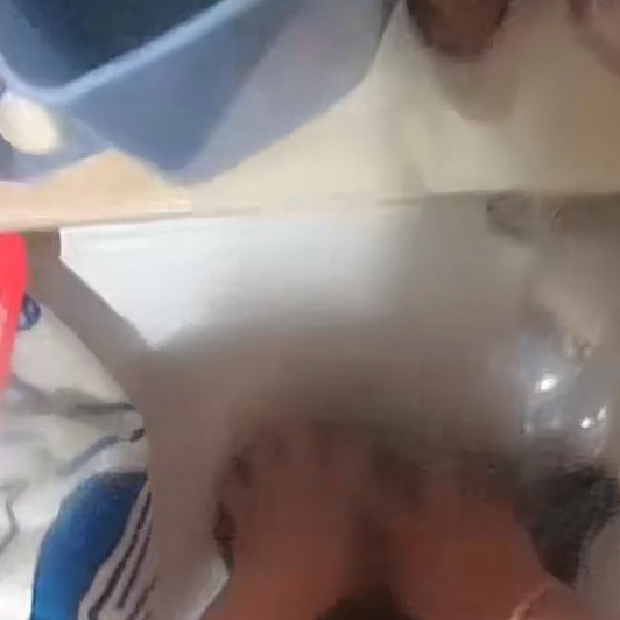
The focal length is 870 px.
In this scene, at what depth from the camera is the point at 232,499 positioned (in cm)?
57.3

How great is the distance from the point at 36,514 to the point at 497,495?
286mm

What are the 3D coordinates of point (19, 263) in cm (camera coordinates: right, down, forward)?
(-15.0, -2.3, 44.2)

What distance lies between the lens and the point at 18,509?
0.419m

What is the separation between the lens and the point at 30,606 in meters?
0.419

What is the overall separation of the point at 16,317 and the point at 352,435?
23.6 centimetres

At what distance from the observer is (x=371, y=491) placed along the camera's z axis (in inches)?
22.24

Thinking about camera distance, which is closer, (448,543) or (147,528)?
(147,528)

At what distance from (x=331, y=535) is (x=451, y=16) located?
396 millimetres

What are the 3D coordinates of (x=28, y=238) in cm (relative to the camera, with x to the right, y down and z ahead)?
(-14.6, -3.6, 44.5)

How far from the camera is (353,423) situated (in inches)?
22.51

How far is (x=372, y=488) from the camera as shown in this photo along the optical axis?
56.5cm

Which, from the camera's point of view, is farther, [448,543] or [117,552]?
[448,543]

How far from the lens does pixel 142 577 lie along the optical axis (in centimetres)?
44.5

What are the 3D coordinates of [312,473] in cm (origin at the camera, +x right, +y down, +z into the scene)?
(0.2, 11.0, 57.2)

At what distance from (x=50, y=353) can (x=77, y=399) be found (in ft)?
0.089

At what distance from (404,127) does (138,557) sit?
0.292m

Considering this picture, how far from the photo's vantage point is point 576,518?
566mm

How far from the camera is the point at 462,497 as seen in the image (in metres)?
0.554
